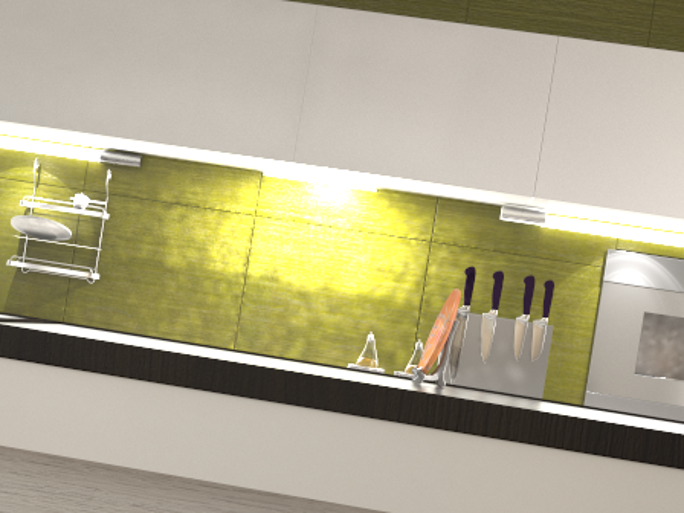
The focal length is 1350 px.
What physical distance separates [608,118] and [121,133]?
1.30 metres

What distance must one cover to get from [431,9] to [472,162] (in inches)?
23.6

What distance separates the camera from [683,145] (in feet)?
11.9

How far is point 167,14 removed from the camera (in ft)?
12.1

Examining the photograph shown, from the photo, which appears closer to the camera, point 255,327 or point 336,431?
point 336,431

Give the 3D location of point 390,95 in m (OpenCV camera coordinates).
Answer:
(0.13, -0.43, 3.66)

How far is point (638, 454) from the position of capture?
6.95 feet

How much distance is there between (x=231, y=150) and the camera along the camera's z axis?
3.67 metres

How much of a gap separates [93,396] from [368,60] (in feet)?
5.75

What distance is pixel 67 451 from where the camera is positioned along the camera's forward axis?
7.07 feet

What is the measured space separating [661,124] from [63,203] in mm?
1720

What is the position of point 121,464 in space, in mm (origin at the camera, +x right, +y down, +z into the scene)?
(-354, 335, 2148)

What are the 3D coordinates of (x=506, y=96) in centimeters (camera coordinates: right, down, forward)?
(43, -42, 365)

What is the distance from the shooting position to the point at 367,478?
2135mm

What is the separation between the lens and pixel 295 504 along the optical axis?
2340 millimetres

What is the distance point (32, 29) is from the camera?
371 cm

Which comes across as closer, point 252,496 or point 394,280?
point 252,496

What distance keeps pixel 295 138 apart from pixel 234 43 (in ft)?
1.01

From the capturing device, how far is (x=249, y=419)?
7.04 feet

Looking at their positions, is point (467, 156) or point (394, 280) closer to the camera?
point (467, 156)

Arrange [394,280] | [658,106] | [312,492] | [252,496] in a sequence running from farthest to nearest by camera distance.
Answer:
[394,280], [658,106], [252,496], [312,492]

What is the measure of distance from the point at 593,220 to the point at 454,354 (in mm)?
576

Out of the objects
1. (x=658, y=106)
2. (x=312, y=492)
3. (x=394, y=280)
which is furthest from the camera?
(x=394, y=280)
